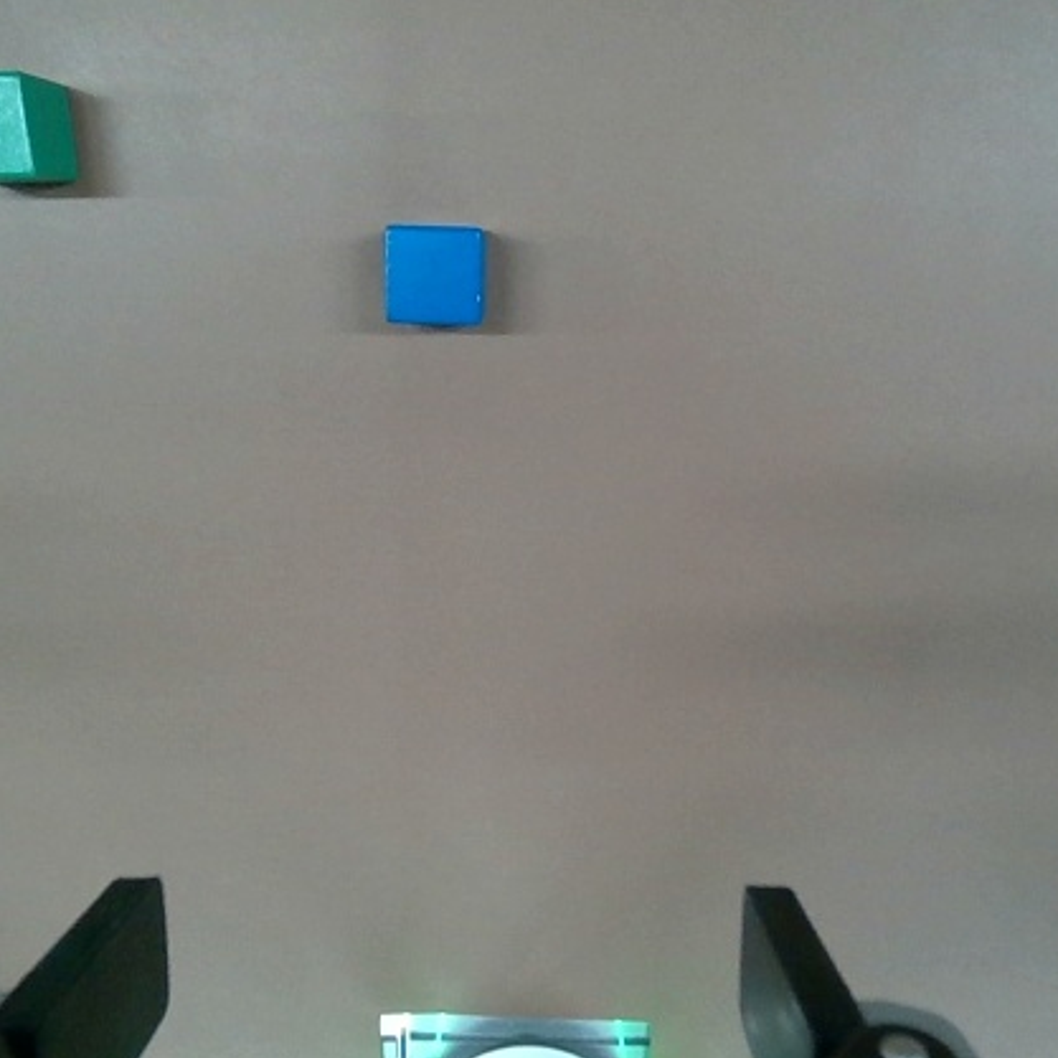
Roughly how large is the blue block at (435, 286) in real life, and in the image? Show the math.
True size: about 5.0 cm
Edges: (435, 227), (435, 326)
Size in the image = 326 - 227 = 99 px
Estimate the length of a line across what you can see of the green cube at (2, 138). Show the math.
True size: about 5.1 cm
Edges: (2, 72), (2, 181)
Size in the image = 181 - 72 = 109 px
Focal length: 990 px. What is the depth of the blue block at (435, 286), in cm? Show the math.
Distance = focal length * true size / size in the image = 990 * 5.0 / 99 = 50.0 cm
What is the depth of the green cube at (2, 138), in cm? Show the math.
Distance = focal length * true size / size in the image = 990 * 5.1 / 109 = 46.3 cm
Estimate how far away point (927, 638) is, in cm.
61.8
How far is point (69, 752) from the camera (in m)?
0.652
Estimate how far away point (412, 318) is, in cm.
51.9
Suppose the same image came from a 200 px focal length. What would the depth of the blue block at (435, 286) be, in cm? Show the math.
Distance = focal length * true size / size in the image = 200 * 5.0 / 99 = 10.1 cm
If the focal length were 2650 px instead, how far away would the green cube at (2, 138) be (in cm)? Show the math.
Distance = focal length * true size / size in the image = 2650 * 5.1 / 109 = 124.0 cm
